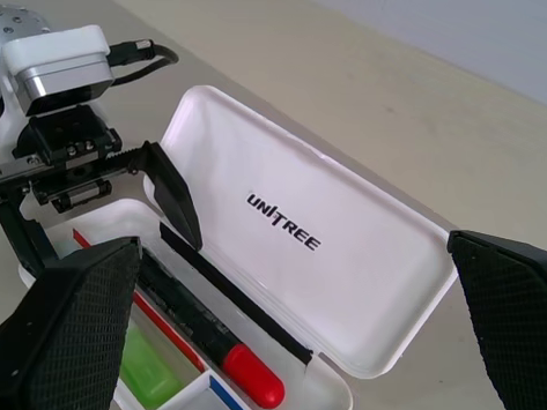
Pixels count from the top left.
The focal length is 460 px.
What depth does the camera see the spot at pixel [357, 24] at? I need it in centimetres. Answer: 80.7 centimetres.
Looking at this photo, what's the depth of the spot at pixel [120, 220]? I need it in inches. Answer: 12.2 inches.
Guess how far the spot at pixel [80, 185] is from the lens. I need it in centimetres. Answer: 27.4 centimetres.
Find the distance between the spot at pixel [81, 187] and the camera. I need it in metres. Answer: 0.277 metres.
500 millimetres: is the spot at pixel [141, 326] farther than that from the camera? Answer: No.
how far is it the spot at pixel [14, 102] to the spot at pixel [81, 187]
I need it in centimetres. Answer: 6.4 centimetres.
